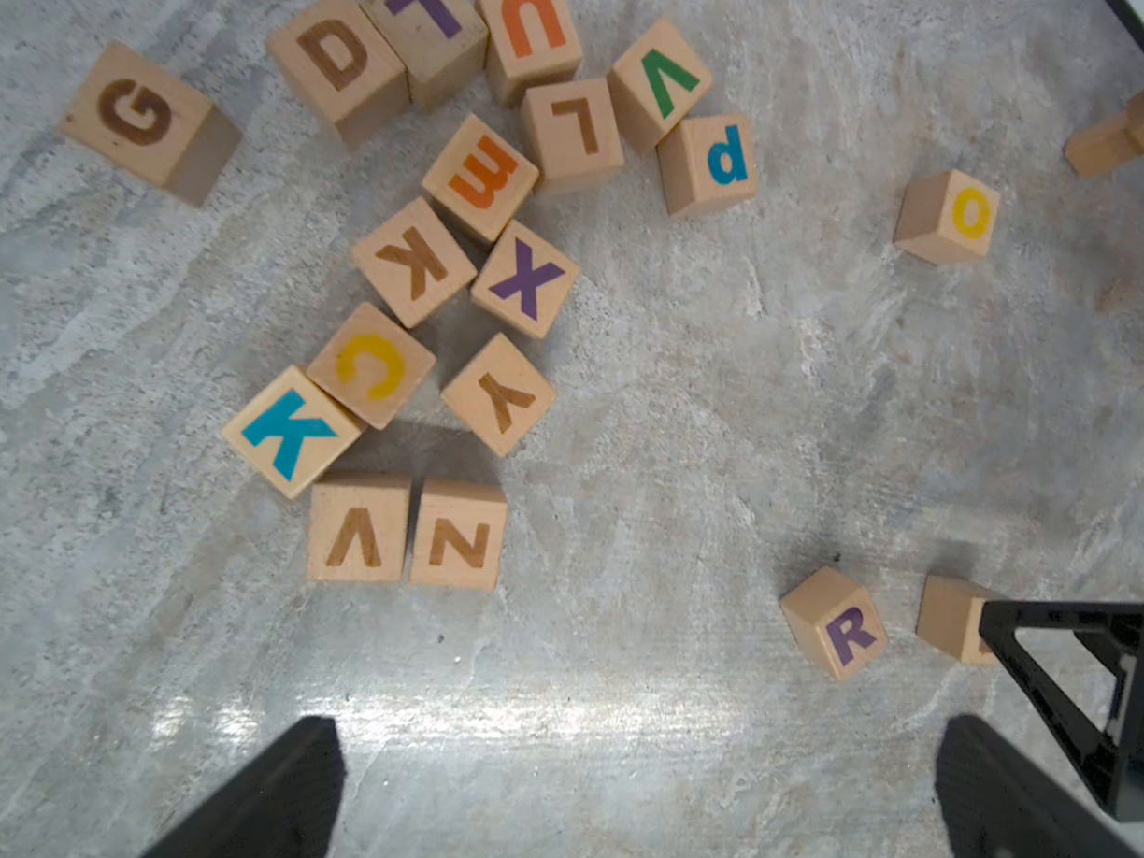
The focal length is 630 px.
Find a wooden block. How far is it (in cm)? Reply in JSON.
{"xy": [135, 114], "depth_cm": 18.5}
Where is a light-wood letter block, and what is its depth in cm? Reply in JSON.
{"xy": [292, 430], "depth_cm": 20.1}
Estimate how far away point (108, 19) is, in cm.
20.6
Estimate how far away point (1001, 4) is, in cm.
31.6
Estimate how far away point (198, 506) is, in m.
0.219
